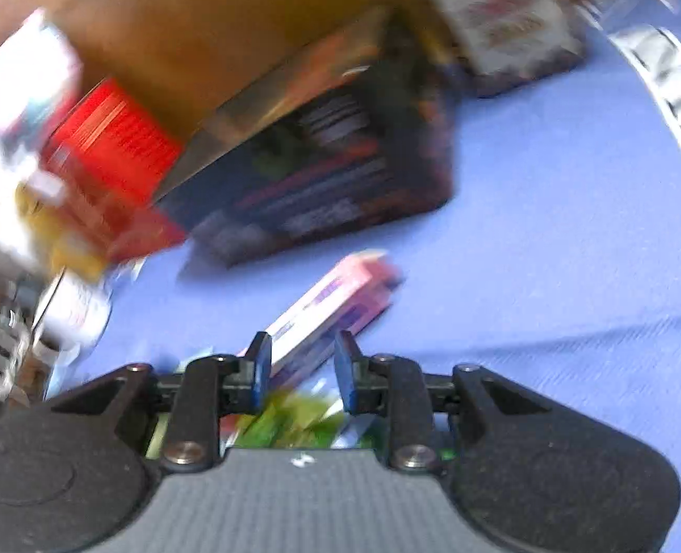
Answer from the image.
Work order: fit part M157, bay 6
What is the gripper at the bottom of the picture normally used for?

It is used for grasping and moving objects.

For this image, determine the depth of the long pink packet @ (336, 305). Measure in cm. Spell it out.

fifteen centimetres

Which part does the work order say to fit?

The work order says to fit part M157.

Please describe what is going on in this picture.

A dark gripper is held over a table covered with a blue cloth. Several packages are on the table, including a large dark box, a red package and a long pink one. The picture is tilted and quite blurry.

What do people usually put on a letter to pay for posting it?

A postage stamp

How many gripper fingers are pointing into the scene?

Two fingers

